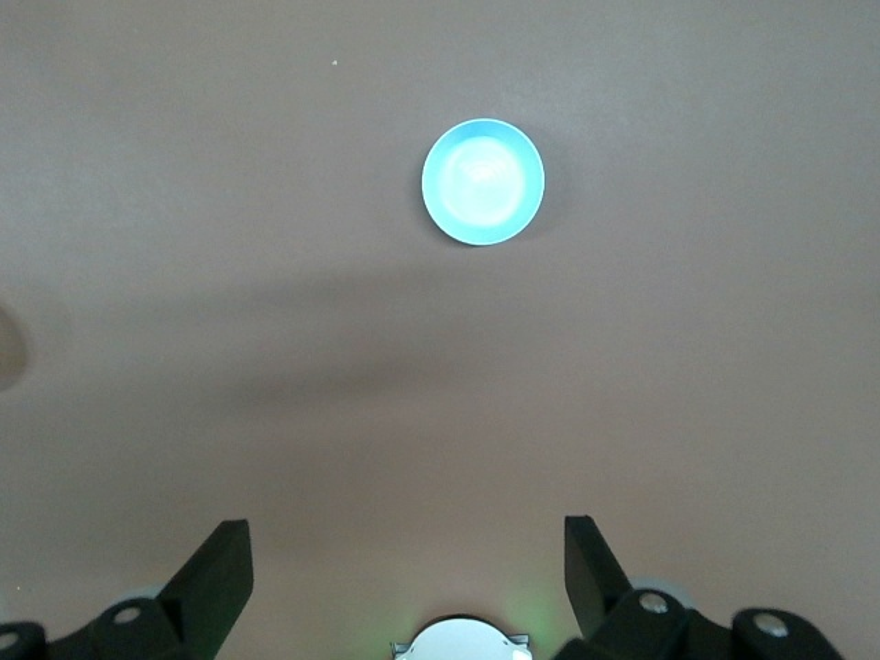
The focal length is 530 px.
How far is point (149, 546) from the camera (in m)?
0.696
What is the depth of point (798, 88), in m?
0.521
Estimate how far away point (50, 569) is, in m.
0.709
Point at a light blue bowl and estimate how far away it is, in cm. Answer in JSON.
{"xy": [484, 168], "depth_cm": 55.0}
